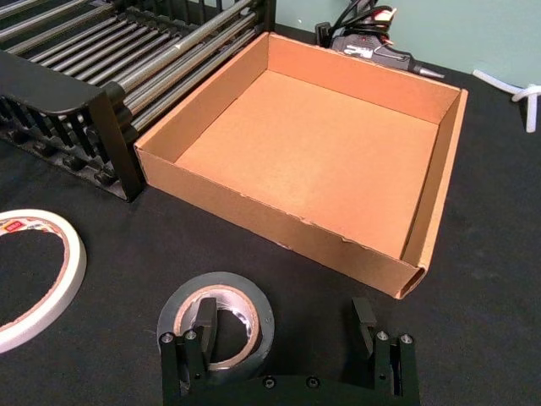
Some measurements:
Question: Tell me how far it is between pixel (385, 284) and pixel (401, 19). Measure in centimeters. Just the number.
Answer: 32.1

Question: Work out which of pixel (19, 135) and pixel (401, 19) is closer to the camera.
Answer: pixel (19, 135)

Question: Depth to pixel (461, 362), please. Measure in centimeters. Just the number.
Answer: 18.5

